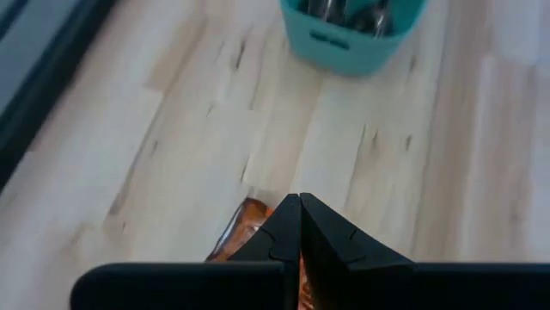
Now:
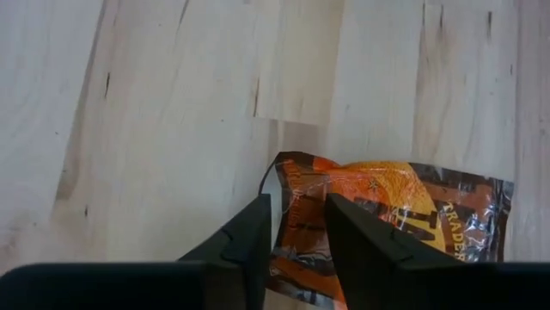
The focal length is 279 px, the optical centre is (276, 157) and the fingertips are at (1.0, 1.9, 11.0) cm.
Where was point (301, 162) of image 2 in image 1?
[259, 208]
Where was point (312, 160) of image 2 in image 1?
[266, 210]
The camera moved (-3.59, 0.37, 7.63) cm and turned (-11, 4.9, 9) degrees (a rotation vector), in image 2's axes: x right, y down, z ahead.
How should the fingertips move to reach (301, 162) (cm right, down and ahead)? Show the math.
In image 1: (259, 208)
Lens distortion: small
Without the rotation = (259, 208) rotated by (11, -4.9, -9) degrees = (239, 158)
Shift in x = 239 - 301 = -62 px
Pixels from centre = 239 - 276 = -37 px
Depth = (focal length · move right - pixels from centre · move ahead) / shift = (279 · (-3.59) - (-37) · 7.63) / (-62) = (-1001.61 - (-282.31)) / (-62) = -719.3 / (-62) = 11.6 cm
Right of the camera = (x - centre x) · depth / focal length = (301 - 276) · 11.6 / 279 = 1.0 cm
Down from the camera = (y - centre y) · depth / focal length = (162 - 157) · 11.6 / 279 = 0.2 cm
From the fingertips = (right, down, depth) - fingertips = (1.0, 0.2, 11.6) - (1.0, 1.9, 11.0) = (0.0, -1.7, 0.6) cm
Would closing now pinch that exact spot? maybe
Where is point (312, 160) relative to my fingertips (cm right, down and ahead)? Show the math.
In image 1: (266, 210)
Lens distortion: small
Without the rotation = (266, 210) rotated by (11, -4.9, -9) degrees = (247, 159)
Shift in x = 247 - 312 = -65 px
Pixels from centre = 247 - 276 = -29 px
Depth = (focal length · move right - pixels from centre · move ahead) / shift = (279 · (-3.59) - (-29) · 7.63) / (-65) = (-1001.61 - (-221.27)) / (-65) = -780.34 / (-65) = 12.0 cm
Right of the camera = (x - centre x) · depth / focal length = (312 - 276) · 12.0 / 279 = 1.5 cm
Down from the camera = (y - centre y) · depth / focal length = (160 - 157) · 12.0 / 279 = 0.1 cm
From the fingertips = (right, down, depth) - fingertips = (1.5, 0.1, 12.0) - (1.0, 1.9, 11.0) = (0.5, -1.8, 1.0) cm
Would closing now pinch that exact spot? no
